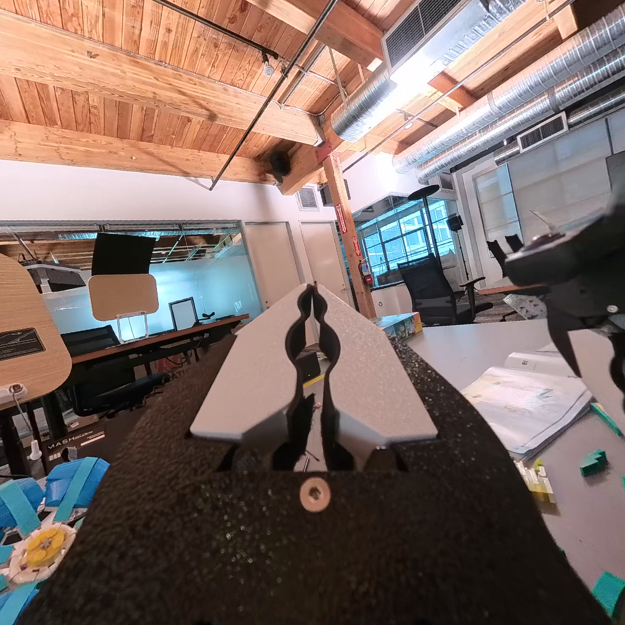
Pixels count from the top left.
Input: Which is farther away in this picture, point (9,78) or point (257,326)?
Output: Point (9,78)
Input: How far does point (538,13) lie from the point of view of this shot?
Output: 309cm
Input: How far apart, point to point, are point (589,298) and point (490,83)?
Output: 594cm
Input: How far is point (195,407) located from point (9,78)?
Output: 412cm
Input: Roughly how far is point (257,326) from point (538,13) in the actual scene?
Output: 535cm
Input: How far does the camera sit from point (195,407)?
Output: 7cm
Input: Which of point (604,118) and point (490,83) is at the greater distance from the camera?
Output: Point (604,118)
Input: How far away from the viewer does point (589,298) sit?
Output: 21cm
